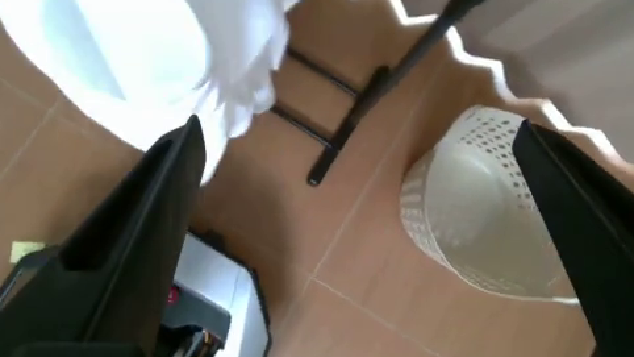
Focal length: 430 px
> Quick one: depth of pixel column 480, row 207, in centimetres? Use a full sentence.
From the viewpoint of this photo, pixel column 480, row 207 is 122.6 centimetres away.
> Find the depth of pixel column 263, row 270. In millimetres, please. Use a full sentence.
Pixel column 263, row 270 sits 1198 millimetres from the camera.
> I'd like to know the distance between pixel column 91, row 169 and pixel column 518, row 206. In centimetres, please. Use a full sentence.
Taking depth into account, pixel column 91, row 169 and pixel column 518, row 206 are 117.9 centimetres apart.
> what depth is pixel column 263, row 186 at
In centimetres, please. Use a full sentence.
Pixel column 263, row 186 appears at a camera distance of 121.0 centimetres.
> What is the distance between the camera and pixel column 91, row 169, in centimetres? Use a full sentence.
In this image, the depth of pixel column 91, row 169 is roughly 116.3 centimetres.
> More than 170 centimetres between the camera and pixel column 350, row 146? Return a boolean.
false
